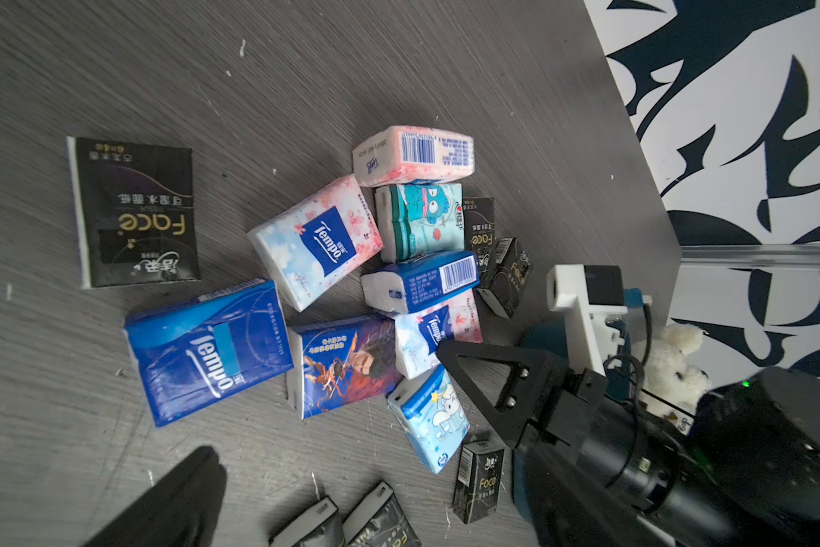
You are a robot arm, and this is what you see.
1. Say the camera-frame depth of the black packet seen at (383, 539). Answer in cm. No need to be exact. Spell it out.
Twenty-five centimetres
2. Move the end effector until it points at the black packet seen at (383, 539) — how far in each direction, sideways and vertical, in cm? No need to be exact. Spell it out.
One centimetre right, then nineteen centimetres down
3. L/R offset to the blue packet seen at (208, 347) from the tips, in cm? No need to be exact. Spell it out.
Eight centimetres left
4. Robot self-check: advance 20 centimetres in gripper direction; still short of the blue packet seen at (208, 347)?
No
